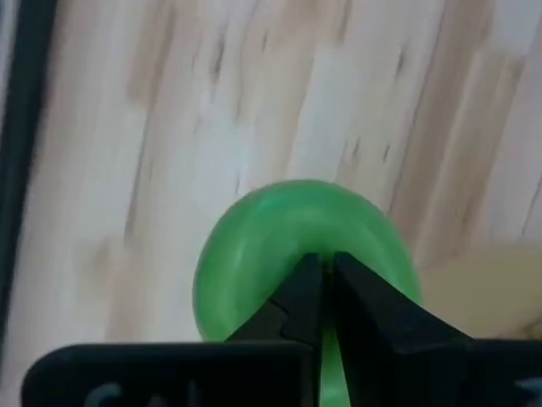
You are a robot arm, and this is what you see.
> What's the depth of the point at 293,286 in this frame? Give it in millimetres. Return JSON.
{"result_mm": 81}
> How far is the point at 51,242 from the point at 294,44? Give it in millimetres. Return JSON.
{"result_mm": 288}
> How far into the scene is the point at 294,44, counting from the camera? Give it in millimetres. Return JSON.
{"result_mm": 316}
> How far off is the point at 51,242 from whoever took this picture? Give it in millimetres. Return JSON.
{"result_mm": 352}
> How distant is the point at 35,67 from the point at 287,106? Give it in millimetres. Return JSON.
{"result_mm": 222}
> Depth to the point at 202,136, please. Give it in millimetres. Return JSON.
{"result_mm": 330}
> Looking at this photo, what's the depth of the point at 35,67? Give it in millimetres. Return JSON.
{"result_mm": 328}
